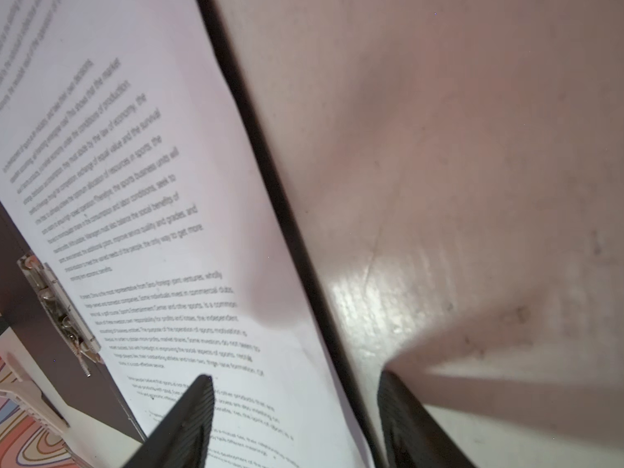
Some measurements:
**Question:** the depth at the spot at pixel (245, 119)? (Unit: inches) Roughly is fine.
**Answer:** About 3 inches

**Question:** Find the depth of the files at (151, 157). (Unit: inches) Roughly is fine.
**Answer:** About 4 inches

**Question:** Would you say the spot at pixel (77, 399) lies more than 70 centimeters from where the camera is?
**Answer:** Nope

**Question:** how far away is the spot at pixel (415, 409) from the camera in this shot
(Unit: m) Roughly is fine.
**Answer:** About 0.08 meters

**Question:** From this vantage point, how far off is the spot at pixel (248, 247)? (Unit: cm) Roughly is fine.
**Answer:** About 10 centimeters

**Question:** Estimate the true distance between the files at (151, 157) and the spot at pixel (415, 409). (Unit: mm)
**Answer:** About 111 millimeters

